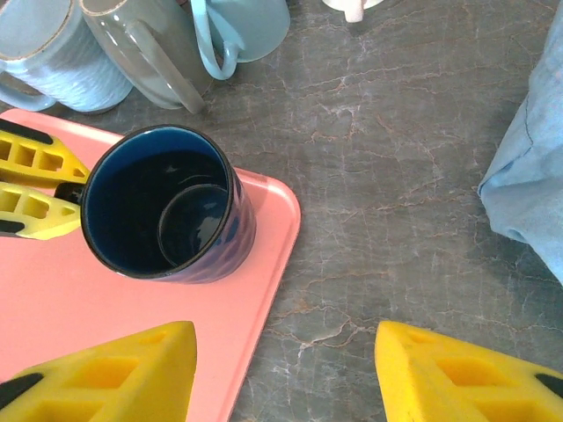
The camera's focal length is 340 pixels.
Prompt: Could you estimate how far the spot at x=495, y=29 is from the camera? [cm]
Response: 27.7 cm

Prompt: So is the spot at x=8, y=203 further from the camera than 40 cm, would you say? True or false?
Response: false

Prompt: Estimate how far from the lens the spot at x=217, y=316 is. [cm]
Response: 26.4 cm

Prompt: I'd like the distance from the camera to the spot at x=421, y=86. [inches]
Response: 11.0 in

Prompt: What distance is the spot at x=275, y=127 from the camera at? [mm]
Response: 303 mm

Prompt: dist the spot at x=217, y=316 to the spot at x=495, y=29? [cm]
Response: 31.9 cm

